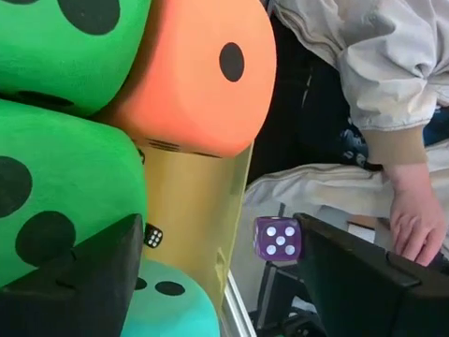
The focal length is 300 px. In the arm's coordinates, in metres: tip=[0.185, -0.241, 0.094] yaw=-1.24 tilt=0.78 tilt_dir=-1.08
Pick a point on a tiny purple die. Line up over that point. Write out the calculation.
Tiny purple die: at (278, 238)
Where the gripper would land: (220, 224)
Error right in the image ≈ 0.003 m
Error up in the image ≈ 0.001 m
Image right, in the arm's axes = (cos(yaw), sin(yaw)) = (cos(-1.24), sin(-1.24)) = (0.325, -0.946)
Image up, in the arm's axes = (-sin(yaw), cos(yaw)) = (0.946, 0.325)
Move = error right × image right + error up × image up = 0.003 × (0.325, -0.946) + 0.001 × (0.946, 0.325) = (0.002, -0.003) m
Goal = tip + move = (0.185, -0.241) + (0.002, -0.003) = (0.187, -0.244) m
Length of the move = √(0.002² + (-0.003)²) = 0.004 m
Lined up before moving (within 0.02 m)? 0.004 < 0.02, so yes
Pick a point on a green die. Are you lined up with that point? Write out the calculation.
Green die: at (18, 176)
Where the gripper would land: (220, 224)
Error right in the image ≈ -0.056 m
Error up in the image ≈ 0.024 m
Image right, in the arm's axes = (cos(yaw), sin(yaw)) = (cos(-1.24), sin(-1.24)) = (0.325, -0.946)
Image up, in the arm's axes = (-sin(yaw), cos(yaw)) = (0.946, 0.325)
Move = error right × image right + error up × image up = -0.056 × (0.325, -0.946) + 0.024 × (0.946, 0.325) = (0.005, 0.061) m
Goal = tip + move = (0.185, -0.241) + (0.005, 0.061) = (0.190, -0.180) m
Length of the move = √(0.005² + 0.061²) = 0.061 m
Lined up (within 0.02 m)? 0.061 ≥ 0.02, so no
